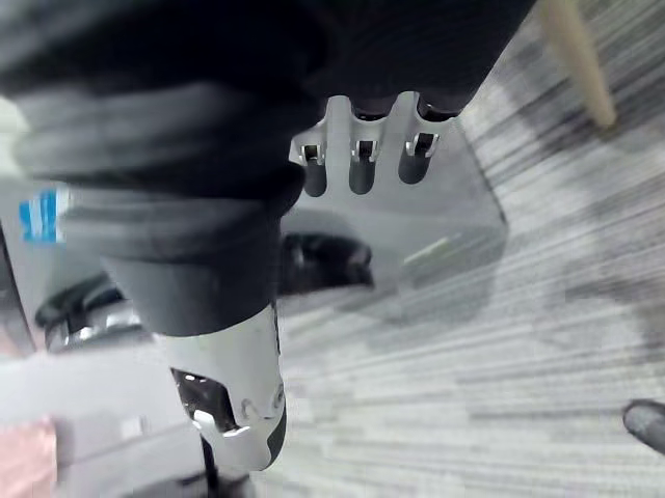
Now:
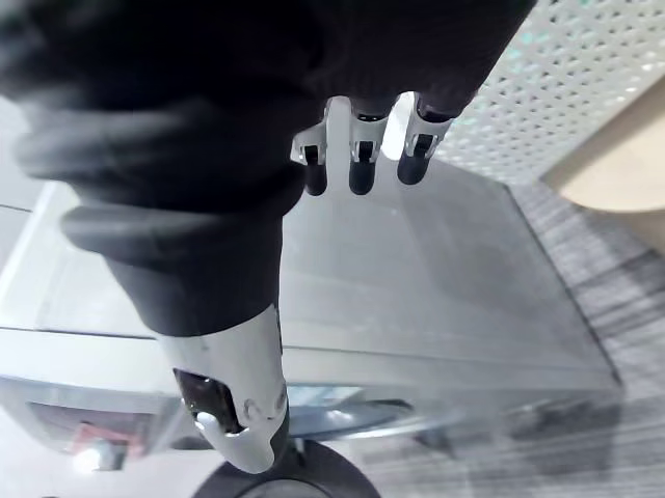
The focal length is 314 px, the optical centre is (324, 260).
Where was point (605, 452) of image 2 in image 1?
[488, 283]
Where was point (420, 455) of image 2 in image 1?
[338, 318]
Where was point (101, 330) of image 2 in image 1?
out of view
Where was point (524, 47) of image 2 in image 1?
out of view
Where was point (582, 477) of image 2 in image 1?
[468, 306]
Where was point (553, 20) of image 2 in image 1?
out of view
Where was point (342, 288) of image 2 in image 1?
hidden
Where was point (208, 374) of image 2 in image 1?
on the gripper
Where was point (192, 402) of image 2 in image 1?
on the gripper
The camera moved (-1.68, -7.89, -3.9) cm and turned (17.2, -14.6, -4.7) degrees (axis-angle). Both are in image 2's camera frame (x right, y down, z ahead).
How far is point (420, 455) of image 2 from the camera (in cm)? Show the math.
Same point in image 1: (338, 318)
Lens distortion: small
With the camera's turn undone = (338, 318) rotated by (-17.2, 14.6, 4.7) degrees = (418, 435)
Parallax in y = 435 − 455 = -20 px
Pixels from centre = 435 − 260 = 175 px
Depth = (focal length × move down − pixels from centre × move ahead) / parallax = (314 × (-7.89) − 175 × (-3.9)) / (-20) = (-2477.46 − (-682.5)) / (-20) = -1794.96 / (-20) = 89.7 cm
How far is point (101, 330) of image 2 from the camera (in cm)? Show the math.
Same point in image 1: out of view, so can't triangulate
Depth by eye ≈ 23.4 cm
